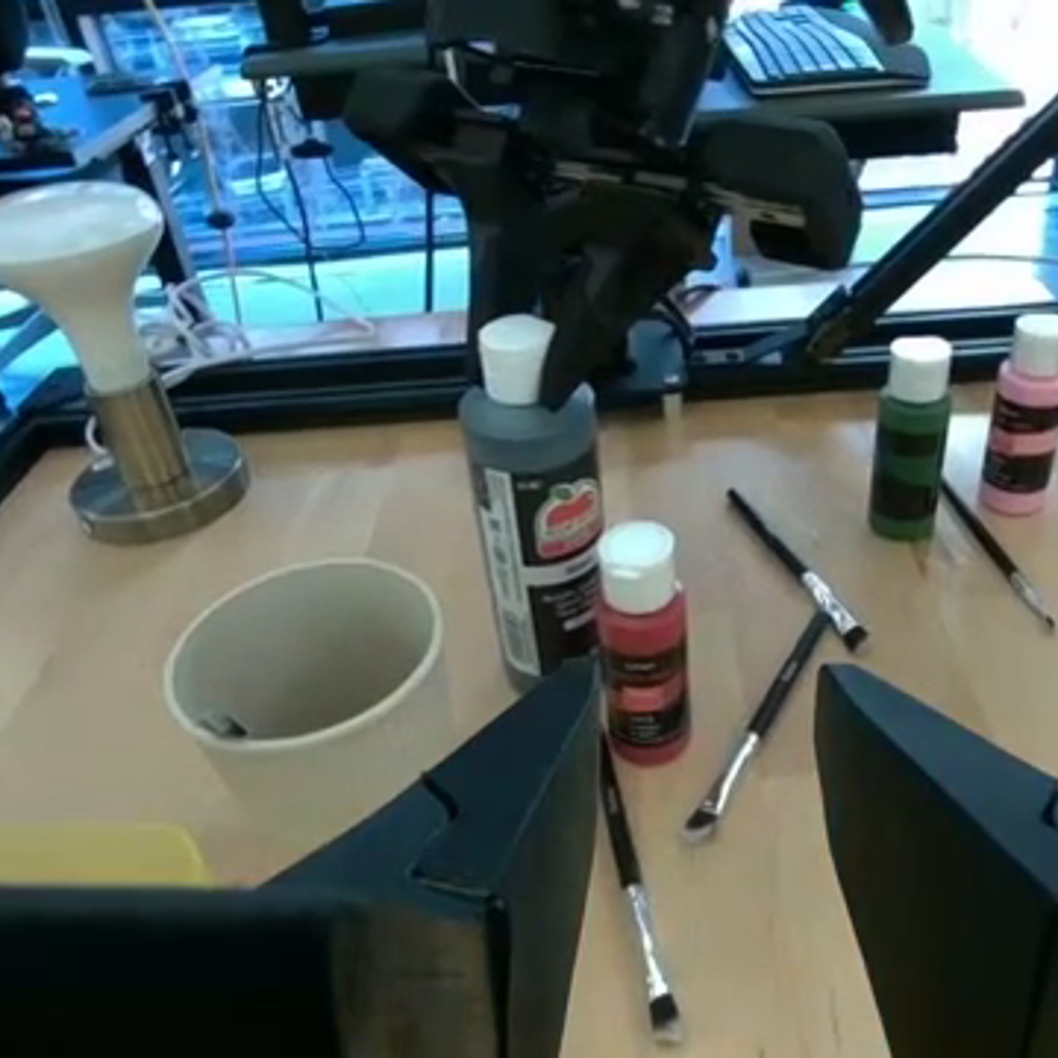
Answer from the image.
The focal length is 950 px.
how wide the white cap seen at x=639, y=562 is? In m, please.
Approximately 0.025 metres.
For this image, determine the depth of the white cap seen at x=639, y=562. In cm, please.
Approximately 32.5 centimetres.
